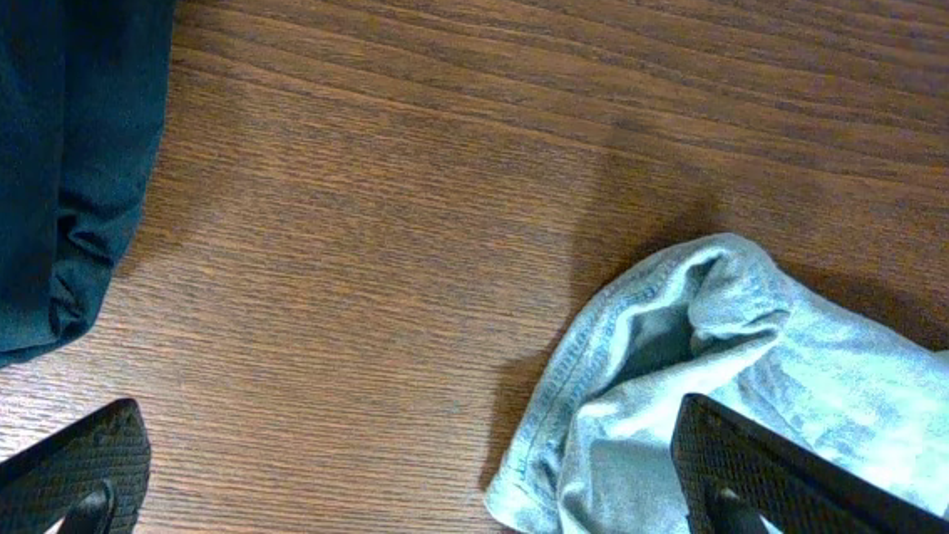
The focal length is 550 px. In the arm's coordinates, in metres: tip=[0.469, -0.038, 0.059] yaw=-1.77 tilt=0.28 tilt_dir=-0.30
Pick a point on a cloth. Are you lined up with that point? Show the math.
Cloth: at (705, 325)
Going straight down, the gripper lands at: (407, 307)
Gap right in the image ≈ 0.082 m
Gap up in the image ≈ -0.001 m
Image right, in the arm's axes = (cos(yaw), sin(yaw)) = (cos(-1.77), sin(-1.77)) = (-0.198, -0.980)
Image up, in the arm's axes = (-sin(yaw), cos(yaw)) = (0.980, -0.198)
Move = gap right × image right + gap up × image up = 0.082 × (-0.198, -0.980) + (-0.001) × (0.980, -0.198) = (-0.017, -0.080) m
Goal = tip + move = (0.469, -0.038) + (-0.017, -0.080) = (0.452, -0.118) m
Length of the move = √((-0.017)² + (-0.080)²) = 0.082 m
Lined up (within 0.02 m)? 0.082 ≥ 0.02, so no
